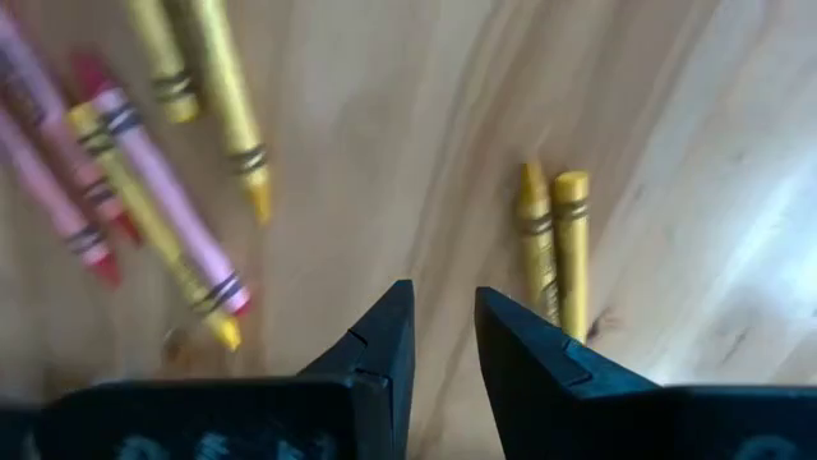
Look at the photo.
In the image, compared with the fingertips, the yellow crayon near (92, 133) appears higher.
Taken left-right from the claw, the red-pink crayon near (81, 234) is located 120 mm left.
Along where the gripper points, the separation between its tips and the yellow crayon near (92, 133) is 24 mm.
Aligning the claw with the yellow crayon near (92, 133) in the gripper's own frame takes 104 mm left and 40 mm up.
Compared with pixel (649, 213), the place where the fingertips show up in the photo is lower.
